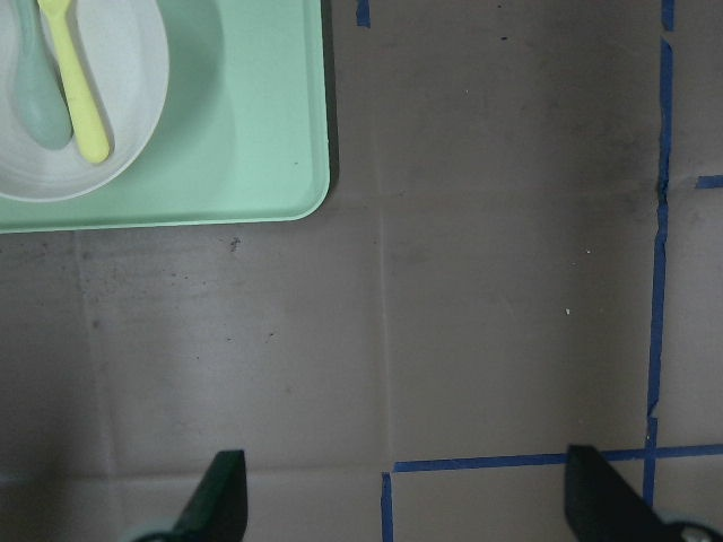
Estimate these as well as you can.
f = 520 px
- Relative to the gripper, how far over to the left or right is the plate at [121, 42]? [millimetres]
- 201 mm to the left.
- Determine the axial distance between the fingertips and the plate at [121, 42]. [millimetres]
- Approx. 262 mm.
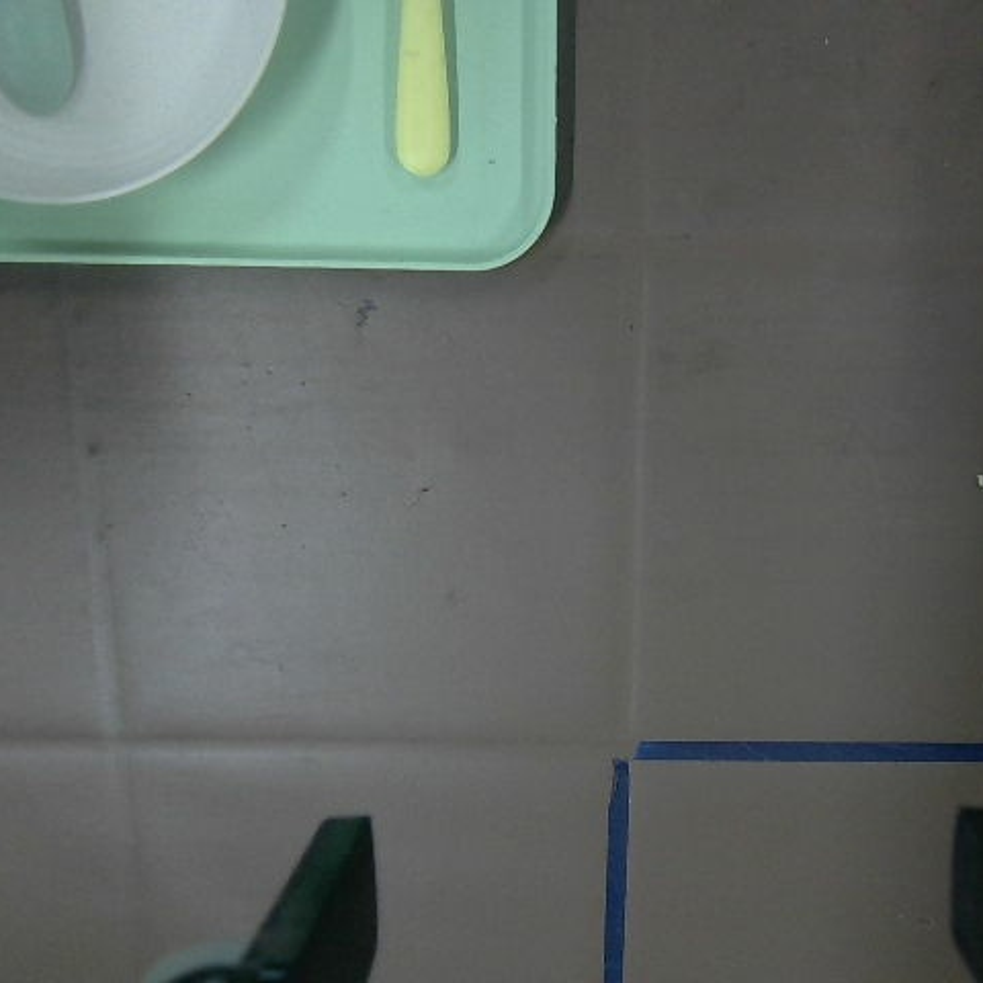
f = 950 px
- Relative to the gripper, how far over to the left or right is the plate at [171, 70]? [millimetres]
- 184 mm to the left.
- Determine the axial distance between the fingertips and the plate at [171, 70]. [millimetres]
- Approx. 247 mm.
